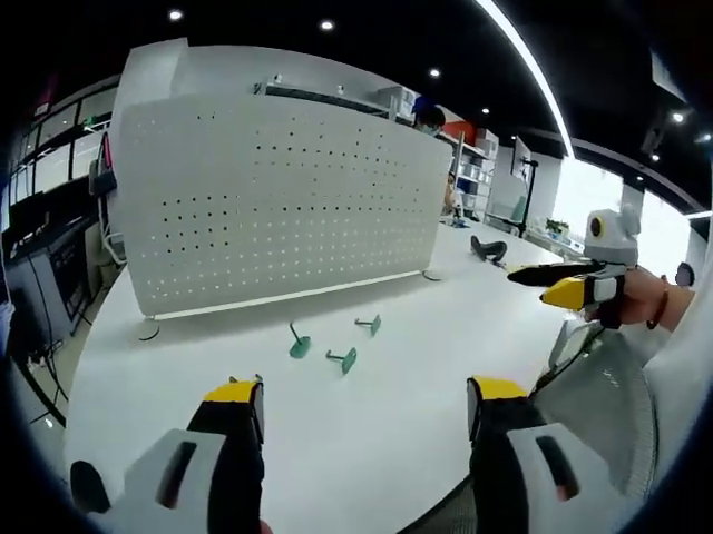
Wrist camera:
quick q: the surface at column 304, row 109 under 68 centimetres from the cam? yes
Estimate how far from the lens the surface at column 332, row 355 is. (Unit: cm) Its depth is about 33.4 centimetres.
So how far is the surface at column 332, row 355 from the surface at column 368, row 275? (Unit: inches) ~10.1 inches
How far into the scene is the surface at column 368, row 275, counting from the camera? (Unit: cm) About 55.4 centimetres.
